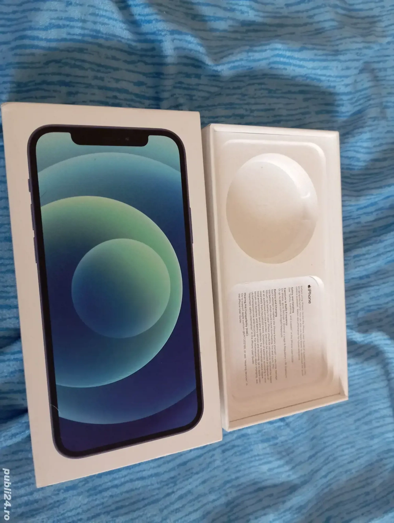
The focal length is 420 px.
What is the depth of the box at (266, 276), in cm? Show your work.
Endpoints: (270, 127), (287, 415)
Physical size ≈ 16.8 cm
Size in the image = √((287 − 270)² + (415 − 127)²) = 289 px
Depth = focal length × physical size ÷ size in the image = 420 × 16.8 ÷ 289 = 24.4 cm
